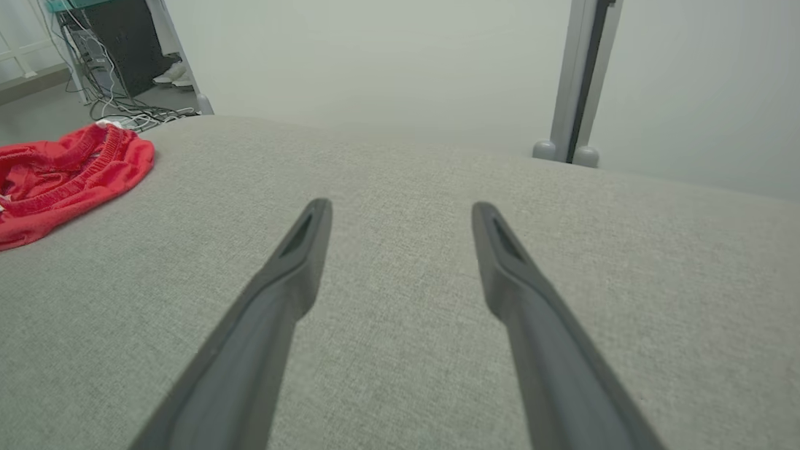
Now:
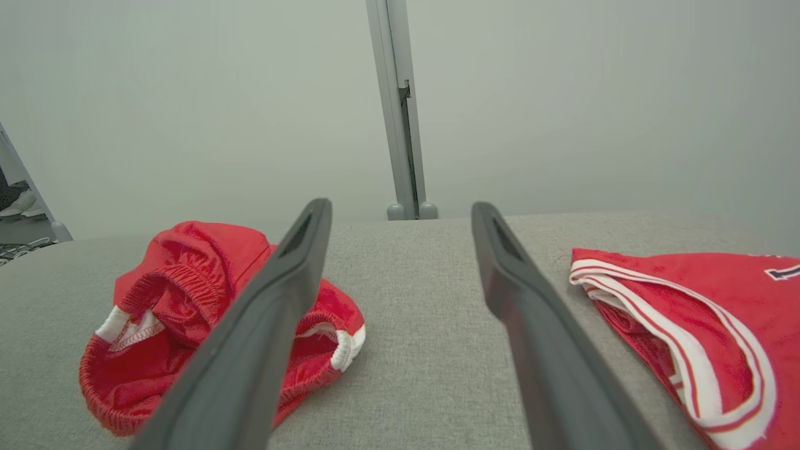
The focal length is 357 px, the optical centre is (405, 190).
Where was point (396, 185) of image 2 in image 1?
[555, 120]
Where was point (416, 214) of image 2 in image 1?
[569, 158]
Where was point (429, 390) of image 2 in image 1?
[683, 439]
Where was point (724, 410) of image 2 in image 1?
out of view
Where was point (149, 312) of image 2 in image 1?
hidden
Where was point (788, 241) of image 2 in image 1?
out of view
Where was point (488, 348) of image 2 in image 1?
[770, 399]
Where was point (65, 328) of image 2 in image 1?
[211, 207]
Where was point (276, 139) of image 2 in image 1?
[426, 40]
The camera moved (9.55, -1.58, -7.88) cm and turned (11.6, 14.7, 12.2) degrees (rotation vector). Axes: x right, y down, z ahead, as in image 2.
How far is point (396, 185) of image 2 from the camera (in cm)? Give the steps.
Same point in image 1: (555, 120)
Lens distortion: small
Without the rotation = (555, 120) rotated by (-11.6, -14.7, -12.2) degrees = (445, 177)
Shift in x = 445 - 396 = 49 px
Pixels from centre = 445 - 405 = 40 px
Depth = (focal length · move right - pixels from centre · move ahead) / shift = (357 · 9.55 - 40 · (-7.88)) / 49 = (3409.35 - (-315.2)) / 49 = 3724.55 / 49 = 76.0 cm
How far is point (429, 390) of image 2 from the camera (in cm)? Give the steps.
Same point in image 1: (683, 439)
Lens distortion: too large to triangulate
Estimated depth ≈ 24.1 cm
